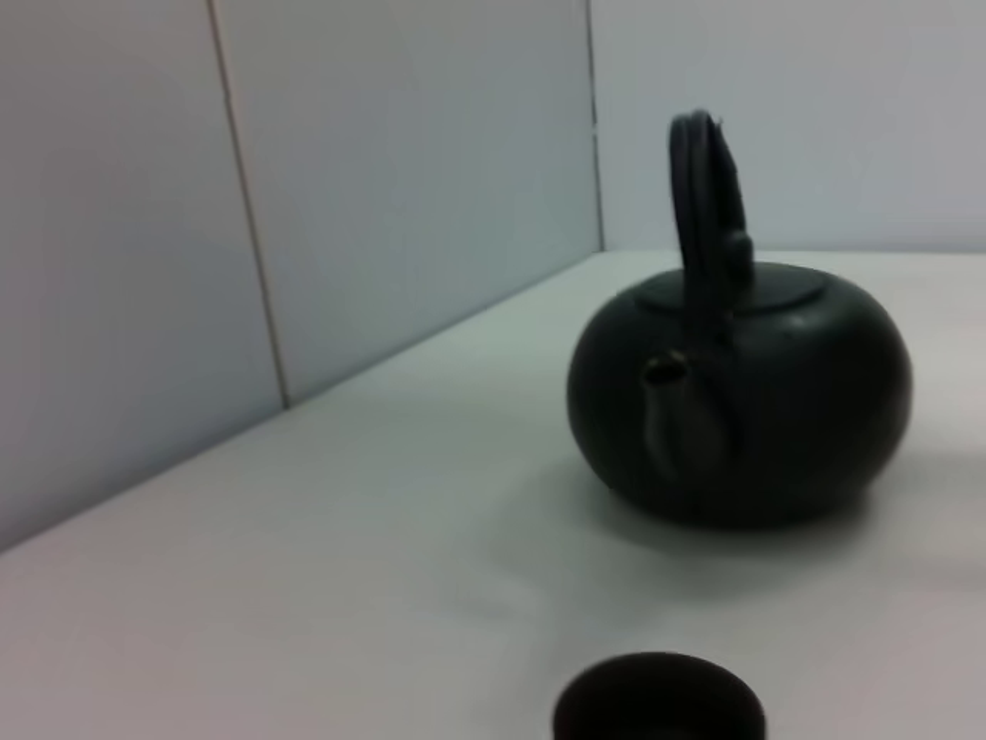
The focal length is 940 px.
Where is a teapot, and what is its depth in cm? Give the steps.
Position in the image: (738, 401)
Edge pixels: (623, 290), (908, 414)
Size in the image = √((908 - 623)² + (414 - 290)²) = 311 px
True size ≈ 11.6 cm
Depth = focal length × true size / size in the image = 940 × 11.6 / 311 = 35.1 cm
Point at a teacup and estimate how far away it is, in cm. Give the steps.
Position in the image: (660, 706)
Edge pixels: (561, 696), (755, 696)
Size in the image = 755 - 561 = 194 px
True size ≈ 4.5 cm
Depth = focal length × true size / size in the image = 940 × 4.5 / 194 = 21.8 cm
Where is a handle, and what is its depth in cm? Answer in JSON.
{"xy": [700, 184], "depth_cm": 33.1}
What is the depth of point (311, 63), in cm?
54.4
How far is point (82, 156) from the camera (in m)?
0.441
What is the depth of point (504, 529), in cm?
38.3
